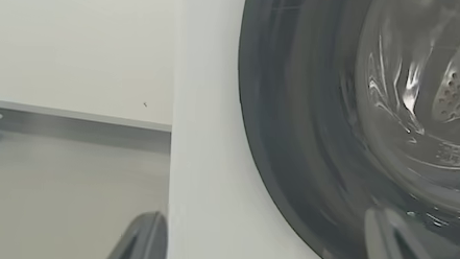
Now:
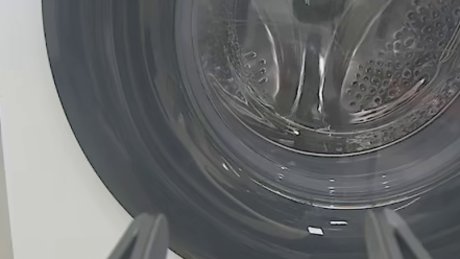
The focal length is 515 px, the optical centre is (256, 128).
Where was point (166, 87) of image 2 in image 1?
[349, 116]
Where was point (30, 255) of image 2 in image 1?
out of view
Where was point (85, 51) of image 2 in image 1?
[278, 85]
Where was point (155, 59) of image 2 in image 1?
[342, 90]
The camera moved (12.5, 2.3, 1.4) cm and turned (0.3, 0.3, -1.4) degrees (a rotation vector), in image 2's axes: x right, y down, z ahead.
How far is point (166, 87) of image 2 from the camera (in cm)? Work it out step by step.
Same point in image 1: (349, 116)
Lens distortion: small
Corrected for the turn = (349, 116) rotated by (-0.3, -0.3, 1.4) degrees = (346, 121)
Shift in x = 346 - 166 = 180 px
Pixels from centre = 346 - 256 = 90 px
Depth = (focal length * move right - pixels from centre * move ahead) / shift = (515 * 12.5 - 90 * 1.4) / 180 = (6437.5 - 126) / 180 = 6311.5 / 180 = 35.1 cm
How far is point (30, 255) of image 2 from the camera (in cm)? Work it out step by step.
Same point in image 1: out of view, so can't triangulate
Depth ≈ 43.4 cm
